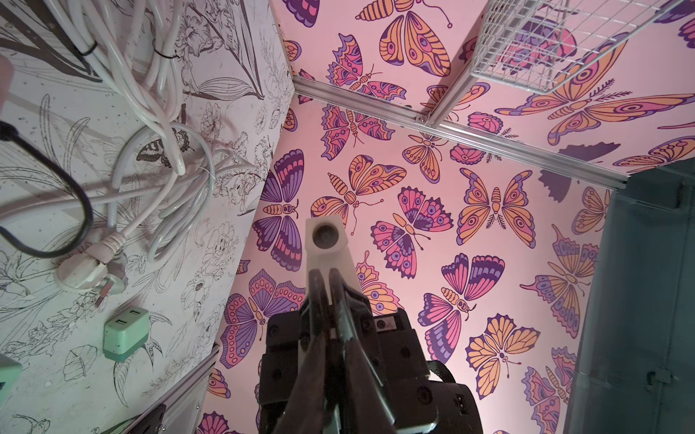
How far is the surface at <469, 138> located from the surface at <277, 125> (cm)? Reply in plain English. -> From the surface at <469, 138> to the surface at <277, 125> it is 53 cm.
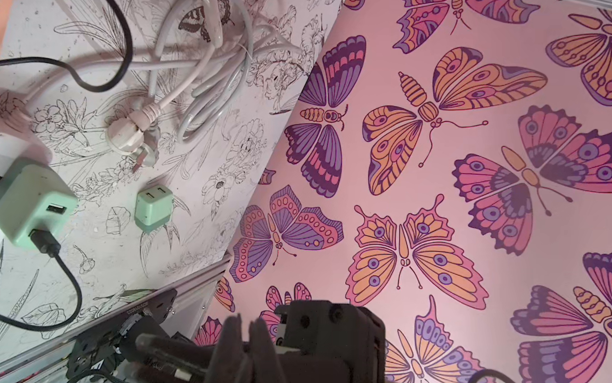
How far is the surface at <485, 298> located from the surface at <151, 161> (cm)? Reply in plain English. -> From the surface at <485, 298> to the surface at <151, 161> it is 60 cm.
